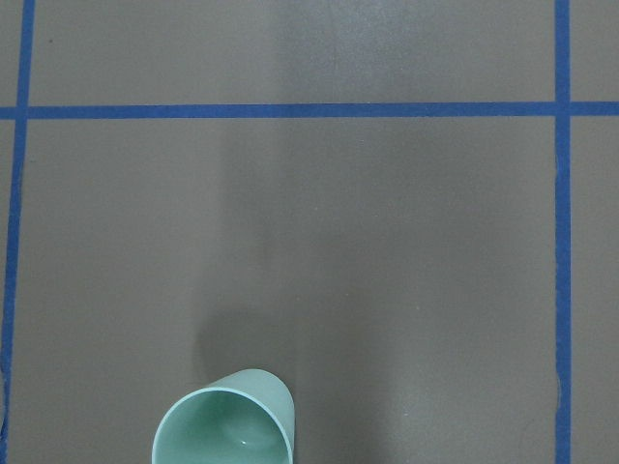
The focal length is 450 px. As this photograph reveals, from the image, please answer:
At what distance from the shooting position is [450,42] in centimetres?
32.2

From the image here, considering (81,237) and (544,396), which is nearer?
(544,396)

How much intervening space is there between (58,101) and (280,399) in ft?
0.92

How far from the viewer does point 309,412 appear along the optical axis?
31.8cm

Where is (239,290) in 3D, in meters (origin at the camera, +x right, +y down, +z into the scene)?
(-0.052, 0.044, 0.327)

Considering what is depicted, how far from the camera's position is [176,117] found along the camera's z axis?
338 millimetres

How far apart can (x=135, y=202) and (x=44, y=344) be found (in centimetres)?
12.9

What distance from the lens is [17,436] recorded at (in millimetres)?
337

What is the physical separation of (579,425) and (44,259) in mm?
405

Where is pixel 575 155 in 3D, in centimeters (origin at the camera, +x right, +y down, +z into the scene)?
(18.5, -5.2, 31.0)

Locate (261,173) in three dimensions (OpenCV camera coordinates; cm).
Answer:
(-3.6, -4.2, 33.0)

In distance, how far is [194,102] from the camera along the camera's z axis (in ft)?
1.10

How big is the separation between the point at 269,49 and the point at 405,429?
292mm

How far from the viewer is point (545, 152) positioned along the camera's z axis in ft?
1.02

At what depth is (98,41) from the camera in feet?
1.14

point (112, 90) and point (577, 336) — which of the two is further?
point (112, 90)

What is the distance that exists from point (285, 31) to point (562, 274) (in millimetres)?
264

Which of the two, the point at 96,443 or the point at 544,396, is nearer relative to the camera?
the point at 544,396

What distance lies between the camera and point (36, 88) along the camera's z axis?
0.35m

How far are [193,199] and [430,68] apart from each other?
0.20 meters

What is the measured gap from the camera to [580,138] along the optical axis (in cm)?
31.0
